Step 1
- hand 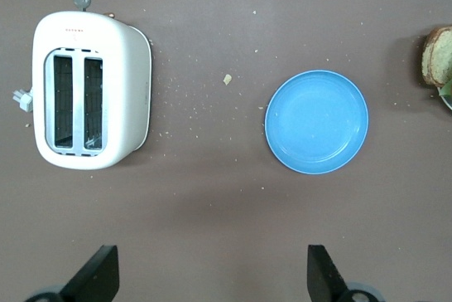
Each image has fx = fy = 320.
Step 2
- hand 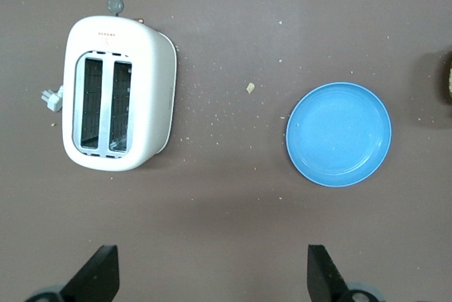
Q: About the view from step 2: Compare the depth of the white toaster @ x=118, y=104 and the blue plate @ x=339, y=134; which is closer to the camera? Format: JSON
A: {"result": "white toaster"}
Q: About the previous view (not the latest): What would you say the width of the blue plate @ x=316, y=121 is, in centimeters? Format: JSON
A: {"result_cm": 20.0}
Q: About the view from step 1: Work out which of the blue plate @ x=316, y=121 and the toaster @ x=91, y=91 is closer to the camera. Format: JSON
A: {"result": "toaster"}
